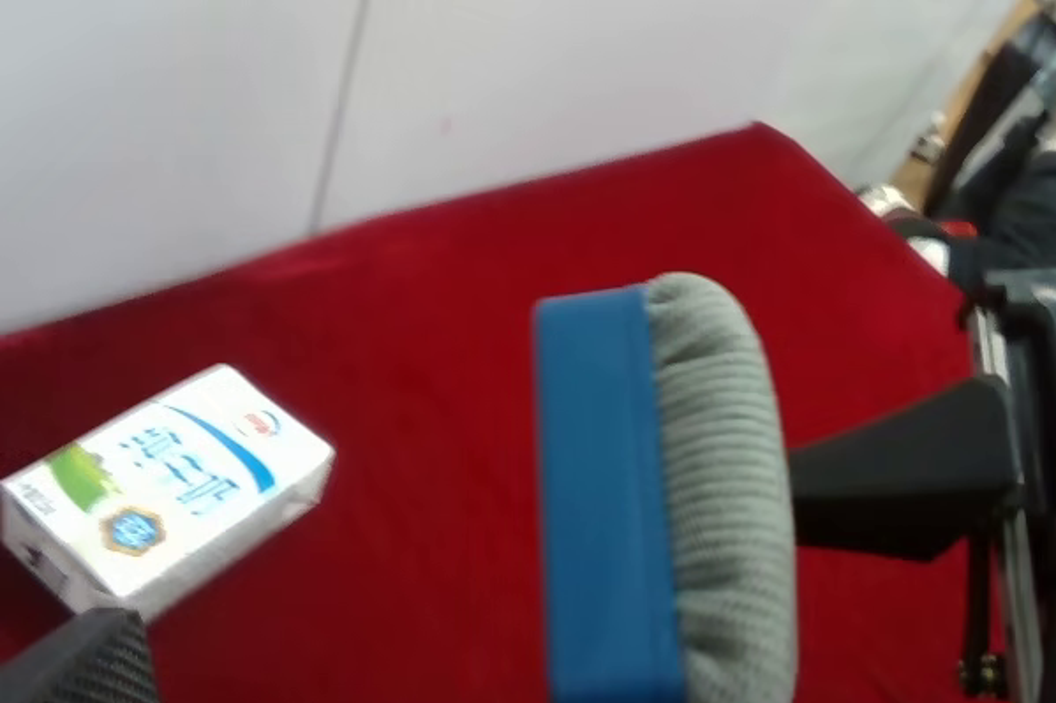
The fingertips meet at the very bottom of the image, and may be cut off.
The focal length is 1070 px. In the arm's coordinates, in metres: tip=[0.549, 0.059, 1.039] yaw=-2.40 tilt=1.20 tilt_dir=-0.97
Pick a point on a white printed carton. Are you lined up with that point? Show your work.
White printed carton: pixel (138, 511)
Going straight down, the gripper lands at: (602, 671)
Gap right in the picture ≈ -0.087 m
Gap up in the picture ≈ 0.198 m
Picture right, in the arm's axes = (cos(yaw), sin(yaw)) = (cos(-2.40), sin(-2.40)) = (-0.737, -0.675)
Picture up, in the arm's axes = (-sin(yaw), cos(yaw)) = (0.675, -0.737)
Move = gap right × picture right + gap up × picture up = -0.087 × (-0.737, -0.675) + 0.198 × (0.675, -0.737) = (0.198, -0.087) m
Goal = tip + move = (0.549, 0.059) + (0.198, -0.087) = (0.747, -0.028) m
Length of the move = √(0.198² + (-0.087)²) = 0.216 m
Lined up (within 0.02 m)? 0.216 ≥ 0.02, so no
